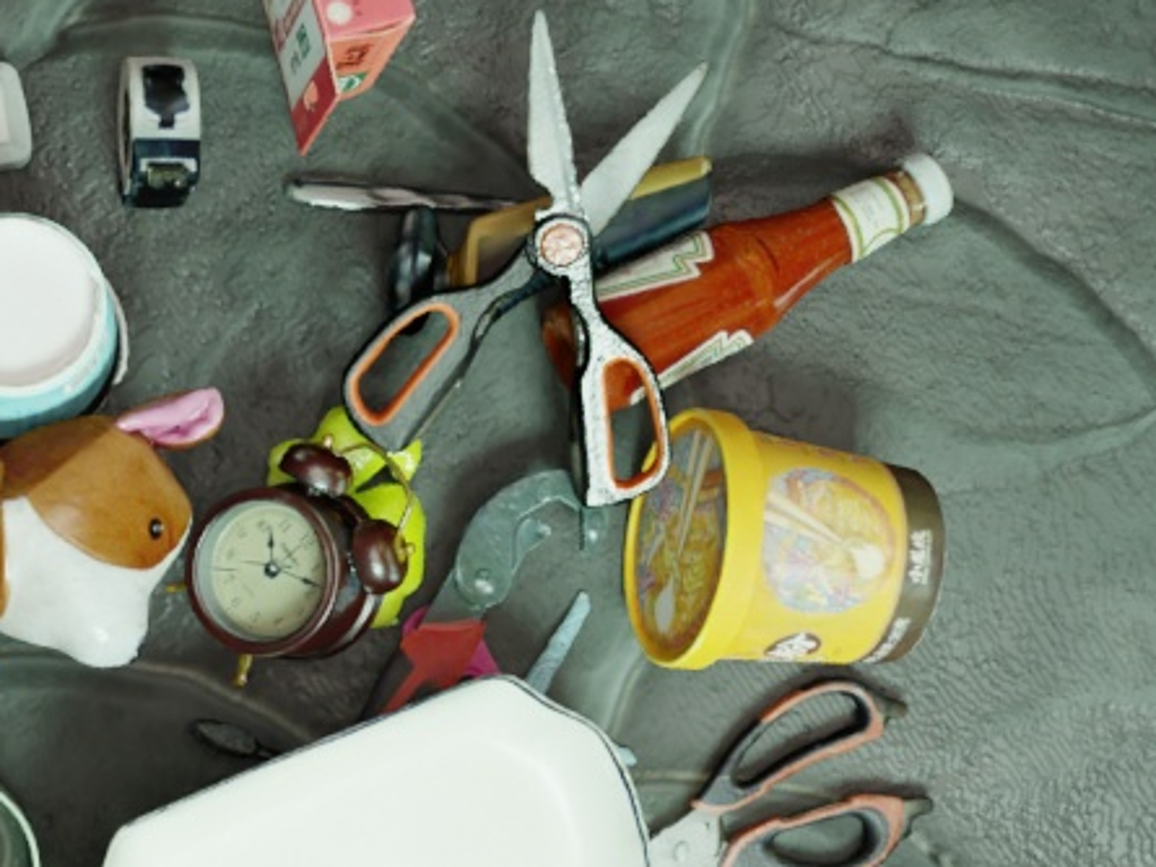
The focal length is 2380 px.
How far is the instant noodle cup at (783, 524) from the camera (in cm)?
109.7
